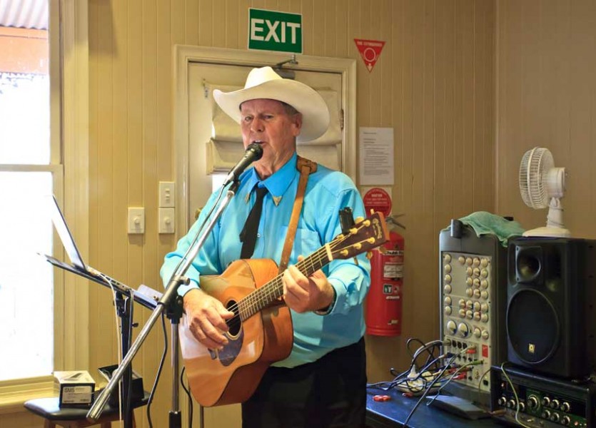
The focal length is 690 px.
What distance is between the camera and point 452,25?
12.0ft

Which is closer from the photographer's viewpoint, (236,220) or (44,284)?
(236,220)

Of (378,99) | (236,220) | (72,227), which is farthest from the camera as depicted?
(378,99)

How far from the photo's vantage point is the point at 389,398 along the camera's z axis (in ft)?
8.85

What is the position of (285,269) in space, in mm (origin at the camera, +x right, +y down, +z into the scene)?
(-31, 144, 1771)

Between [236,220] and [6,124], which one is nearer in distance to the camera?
[236,220]

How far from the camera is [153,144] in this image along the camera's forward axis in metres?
3.03

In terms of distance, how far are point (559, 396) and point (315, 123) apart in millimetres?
1130

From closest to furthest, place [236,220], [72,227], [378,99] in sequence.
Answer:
[236,220] → [72,227] → [378,99]

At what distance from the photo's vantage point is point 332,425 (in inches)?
75.9

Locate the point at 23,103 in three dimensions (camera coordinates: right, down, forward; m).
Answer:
(-1.17, -0.47, 2.94)

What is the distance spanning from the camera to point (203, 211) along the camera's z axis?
2232 millimetres

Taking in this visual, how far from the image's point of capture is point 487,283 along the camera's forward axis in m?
2.49

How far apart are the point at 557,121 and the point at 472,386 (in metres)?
1.46

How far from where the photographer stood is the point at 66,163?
2.90 m

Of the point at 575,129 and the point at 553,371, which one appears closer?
the point at 553,371

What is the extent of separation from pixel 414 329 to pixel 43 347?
1.80m

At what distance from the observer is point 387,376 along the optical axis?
3496mm

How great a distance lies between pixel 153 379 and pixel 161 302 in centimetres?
154

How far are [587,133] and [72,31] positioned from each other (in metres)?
2.31

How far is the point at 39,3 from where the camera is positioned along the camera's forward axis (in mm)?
2936

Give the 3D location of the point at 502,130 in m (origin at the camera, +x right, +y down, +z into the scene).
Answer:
(1.10, -0.45, 3.73)

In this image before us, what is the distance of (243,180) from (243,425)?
76 cm
